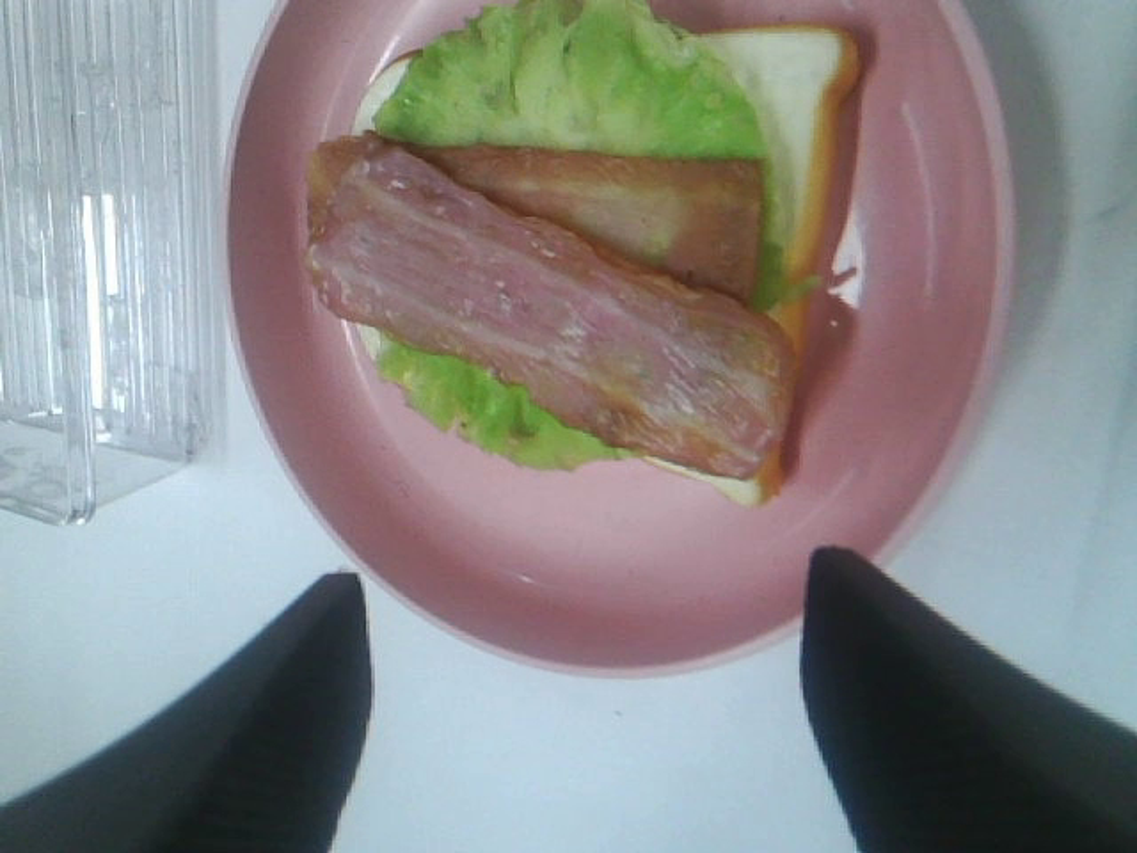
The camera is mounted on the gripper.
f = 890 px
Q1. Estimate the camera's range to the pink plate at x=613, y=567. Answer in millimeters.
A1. 248 mm

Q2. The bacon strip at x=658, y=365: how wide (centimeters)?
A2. 4.0 cm

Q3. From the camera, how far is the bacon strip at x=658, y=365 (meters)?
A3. 0.200 m

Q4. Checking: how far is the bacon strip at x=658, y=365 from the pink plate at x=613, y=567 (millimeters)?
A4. 74 mm

